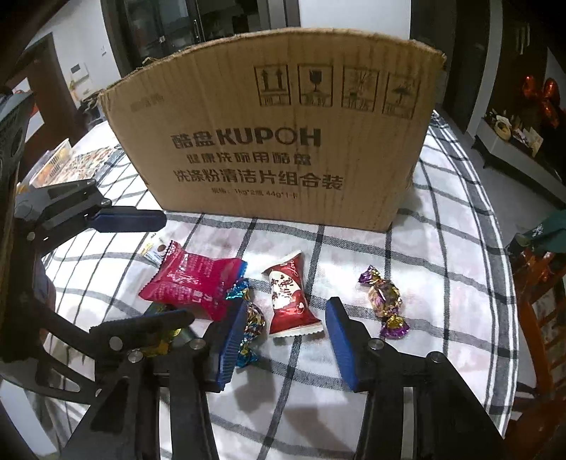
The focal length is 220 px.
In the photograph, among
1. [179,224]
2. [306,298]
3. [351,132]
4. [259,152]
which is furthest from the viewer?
[179,224]

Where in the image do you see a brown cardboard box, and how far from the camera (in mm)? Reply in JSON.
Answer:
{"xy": [283, 141], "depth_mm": 119}

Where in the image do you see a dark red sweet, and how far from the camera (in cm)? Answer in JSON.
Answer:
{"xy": [288, 297], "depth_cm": 13.8}

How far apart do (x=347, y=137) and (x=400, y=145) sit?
0.032 metres

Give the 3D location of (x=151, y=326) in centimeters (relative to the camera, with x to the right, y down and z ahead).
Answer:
(-6.7, 4.1, 8.8)

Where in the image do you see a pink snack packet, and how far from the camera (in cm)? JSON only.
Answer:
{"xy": [198, 279], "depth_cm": 14.0}

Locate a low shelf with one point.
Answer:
[512, 141]

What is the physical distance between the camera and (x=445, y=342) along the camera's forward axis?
0.396ft

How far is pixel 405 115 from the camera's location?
0.281ft

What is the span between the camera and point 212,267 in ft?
0.491

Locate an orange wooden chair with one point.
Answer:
(537, 283)

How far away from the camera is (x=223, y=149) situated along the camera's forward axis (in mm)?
132

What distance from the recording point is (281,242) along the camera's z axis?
7.22 inches

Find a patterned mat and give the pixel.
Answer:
(81,163)

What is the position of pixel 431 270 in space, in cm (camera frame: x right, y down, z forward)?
(12.3, 2.2, 15.5)

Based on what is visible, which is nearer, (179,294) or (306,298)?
(179,294)

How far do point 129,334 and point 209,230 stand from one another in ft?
0.433

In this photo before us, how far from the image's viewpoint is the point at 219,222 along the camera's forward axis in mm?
201

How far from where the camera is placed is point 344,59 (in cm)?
7.0

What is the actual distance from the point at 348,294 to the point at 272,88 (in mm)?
143

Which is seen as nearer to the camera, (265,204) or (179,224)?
(265,204)

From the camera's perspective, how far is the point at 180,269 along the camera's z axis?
0.463 ft

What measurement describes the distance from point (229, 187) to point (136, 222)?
77 millimetres
